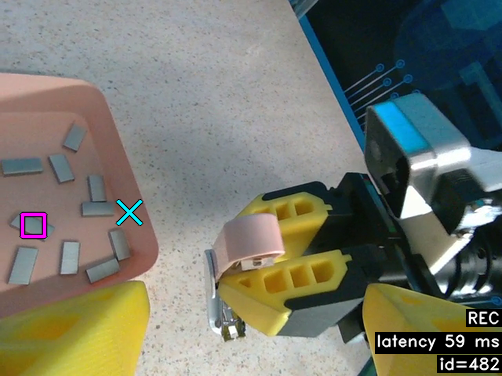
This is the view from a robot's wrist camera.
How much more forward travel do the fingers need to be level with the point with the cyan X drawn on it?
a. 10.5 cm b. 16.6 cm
b.
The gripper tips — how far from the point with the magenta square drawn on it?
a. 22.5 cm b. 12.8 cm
a.
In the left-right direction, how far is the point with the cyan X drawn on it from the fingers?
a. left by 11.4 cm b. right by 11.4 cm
a.
